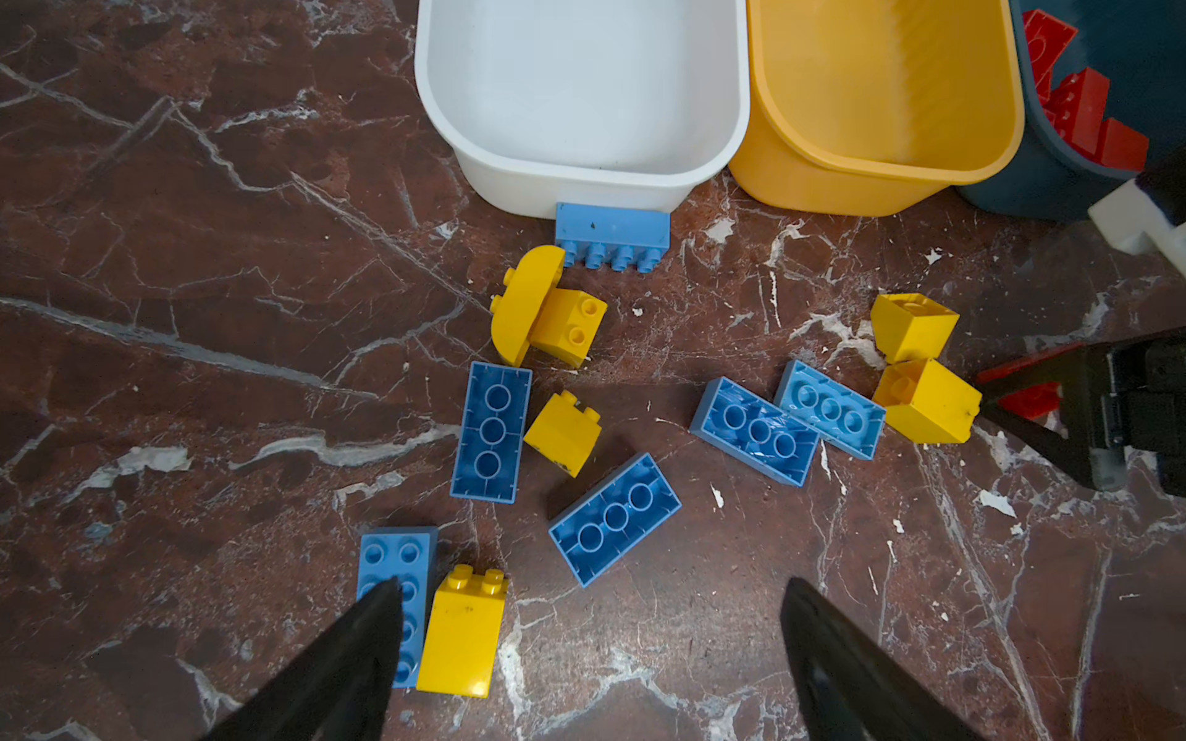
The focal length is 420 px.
In this photo, would you say the white container at 587,101 is down or up from the blue lego at 619,513?
up
Which is it in the photo: is the yellow container at 887,109 up or down from the blue lego at 619,513?
up
Which way along the image's horizontal axis does the white container at 587,101 need to go to meet the yellow container at 887,109? Reply with left or right.
right
Moving the yellow container at 887,109 toward the blue lego at 619,513: is that a move to the left or to the right in this view?
left
